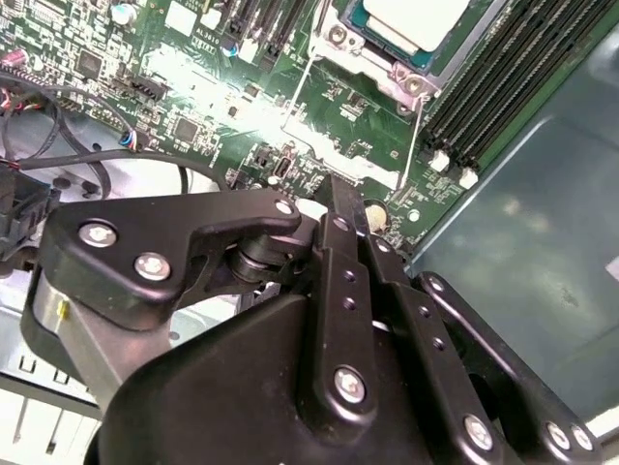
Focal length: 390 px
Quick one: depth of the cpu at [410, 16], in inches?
~7.0 inches
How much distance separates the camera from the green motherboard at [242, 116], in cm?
~21.6 centimeters
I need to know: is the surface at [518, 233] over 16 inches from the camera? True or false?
False
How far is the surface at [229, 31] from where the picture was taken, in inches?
~7.0 inches
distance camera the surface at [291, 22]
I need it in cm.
~18.7 centimeters
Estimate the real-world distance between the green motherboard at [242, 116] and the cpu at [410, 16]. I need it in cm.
~10.0 centimeters
